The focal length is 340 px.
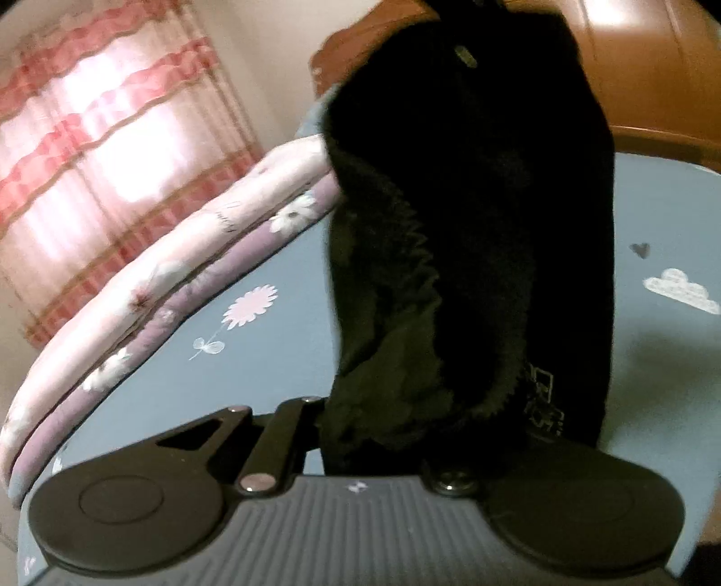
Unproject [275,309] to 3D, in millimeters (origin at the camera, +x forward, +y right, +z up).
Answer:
(684, -171, -10)

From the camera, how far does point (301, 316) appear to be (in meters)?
0.630

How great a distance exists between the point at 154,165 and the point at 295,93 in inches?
40.68

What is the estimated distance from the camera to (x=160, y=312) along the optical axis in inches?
31.57

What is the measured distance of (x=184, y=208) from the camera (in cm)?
202.4

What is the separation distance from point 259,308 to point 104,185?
1.847 m

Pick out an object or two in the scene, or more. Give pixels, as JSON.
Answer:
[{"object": "black garment", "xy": [472, 226]}]

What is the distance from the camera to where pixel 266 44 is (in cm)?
164.8

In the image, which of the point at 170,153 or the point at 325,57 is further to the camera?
the point at 170,153

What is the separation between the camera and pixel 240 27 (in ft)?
5.370

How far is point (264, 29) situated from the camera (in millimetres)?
1538

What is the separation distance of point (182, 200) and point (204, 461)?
2.376m

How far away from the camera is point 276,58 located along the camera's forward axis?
1688mm

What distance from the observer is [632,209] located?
0.459 m

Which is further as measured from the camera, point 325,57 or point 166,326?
point 325,57

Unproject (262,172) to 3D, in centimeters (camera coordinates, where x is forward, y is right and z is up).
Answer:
(105.2, -32.4, 44.7)

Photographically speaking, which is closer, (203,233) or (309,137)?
(203,233)

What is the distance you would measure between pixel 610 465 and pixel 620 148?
93.8 centimetres
